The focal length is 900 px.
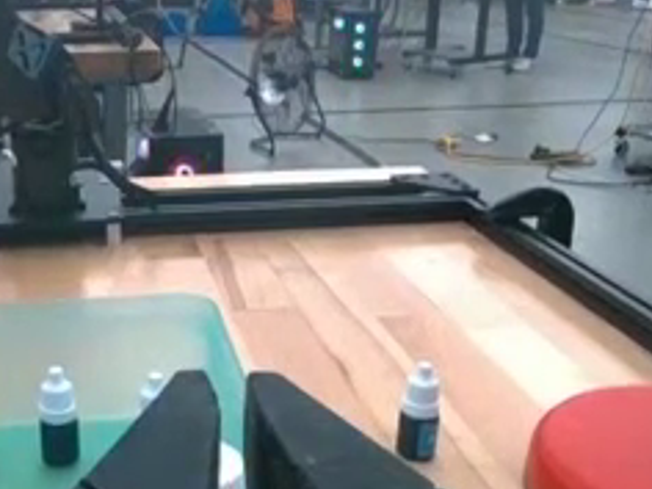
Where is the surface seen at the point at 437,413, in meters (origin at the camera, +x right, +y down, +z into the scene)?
(0.053, 0.083, 0.457)

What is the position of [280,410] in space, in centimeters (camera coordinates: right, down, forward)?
(-0.5, 1.8, 9.5)

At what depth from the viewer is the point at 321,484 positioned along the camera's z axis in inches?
3.09

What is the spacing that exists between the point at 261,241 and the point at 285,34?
3.606m

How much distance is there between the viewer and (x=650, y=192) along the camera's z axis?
440.0 centimetres

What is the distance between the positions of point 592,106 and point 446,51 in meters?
0.778

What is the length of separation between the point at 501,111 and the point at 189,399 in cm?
457.4

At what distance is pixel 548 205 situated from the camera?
2.646 ft

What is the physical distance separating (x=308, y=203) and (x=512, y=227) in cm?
17.3

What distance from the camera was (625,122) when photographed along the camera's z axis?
4.689m

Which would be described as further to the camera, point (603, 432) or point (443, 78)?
point (443, 78)

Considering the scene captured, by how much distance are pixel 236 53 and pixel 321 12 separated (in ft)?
1.823

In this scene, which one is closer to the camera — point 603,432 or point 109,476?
point 109,476

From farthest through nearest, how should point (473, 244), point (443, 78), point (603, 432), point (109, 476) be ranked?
point (443, 78) > point (473, 244) > point (603, 432) > point (109, 476)

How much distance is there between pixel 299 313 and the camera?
621 millimetres

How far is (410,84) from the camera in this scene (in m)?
4.784

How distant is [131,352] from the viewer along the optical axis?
45.5 cm

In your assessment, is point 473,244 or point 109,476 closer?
point 109,476

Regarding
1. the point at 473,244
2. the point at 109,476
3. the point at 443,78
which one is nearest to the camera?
the point at 109,476

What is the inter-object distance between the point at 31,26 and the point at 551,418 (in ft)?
1.528

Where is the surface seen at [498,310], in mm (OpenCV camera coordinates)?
(114, 46, 649)

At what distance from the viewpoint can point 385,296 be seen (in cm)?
65.9

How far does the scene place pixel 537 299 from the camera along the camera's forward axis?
2.200 ft
